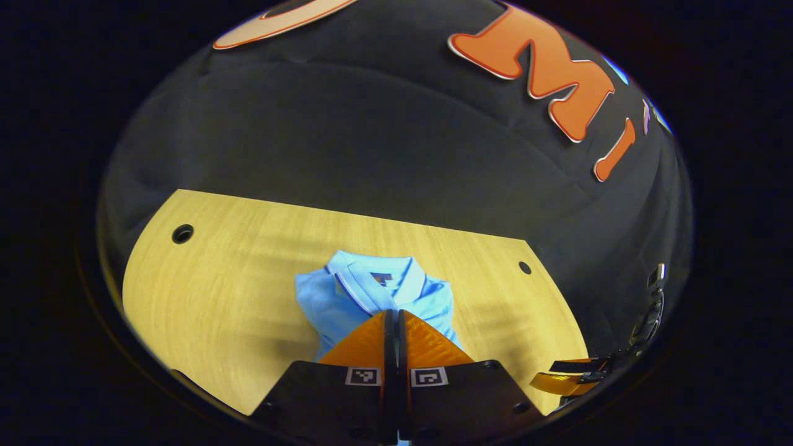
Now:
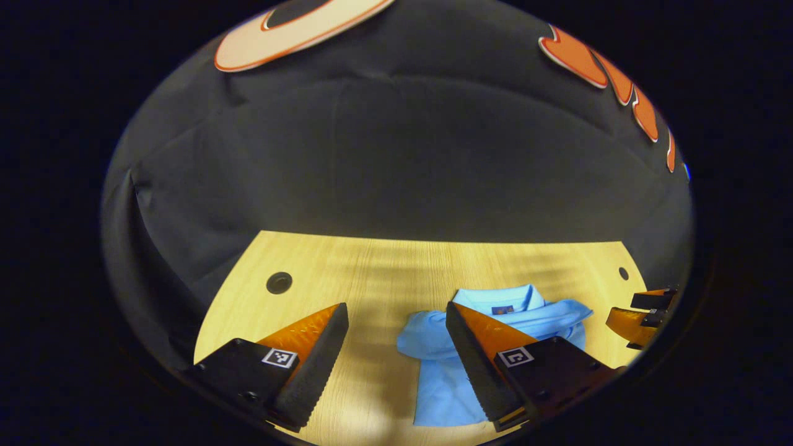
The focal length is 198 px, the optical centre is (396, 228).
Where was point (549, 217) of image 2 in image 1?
[438, 199]
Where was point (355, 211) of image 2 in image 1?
[257, 173]
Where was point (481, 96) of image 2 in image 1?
[374, 81]
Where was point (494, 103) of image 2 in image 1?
[386, 87]
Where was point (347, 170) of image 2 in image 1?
[256, 134]
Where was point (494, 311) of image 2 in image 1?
[372, 276]
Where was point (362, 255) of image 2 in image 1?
[258, 216]
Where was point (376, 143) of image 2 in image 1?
[282, 113]
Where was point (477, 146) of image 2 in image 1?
[364, 122]
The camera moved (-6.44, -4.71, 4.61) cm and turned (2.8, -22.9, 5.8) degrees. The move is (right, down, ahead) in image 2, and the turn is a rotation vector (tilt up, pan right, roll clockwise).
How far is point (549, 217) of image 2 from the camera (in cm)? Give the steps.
In image 1: (438, 199)
Lens distortion: too large to triangulate
Depth by eye ≈ 31.7 cm
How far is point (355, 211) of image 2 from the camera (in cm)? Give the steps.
In image 1: (257, 173)
Lens distortion: too large to triangulate
Depth by eye ≈ 33.1 cm
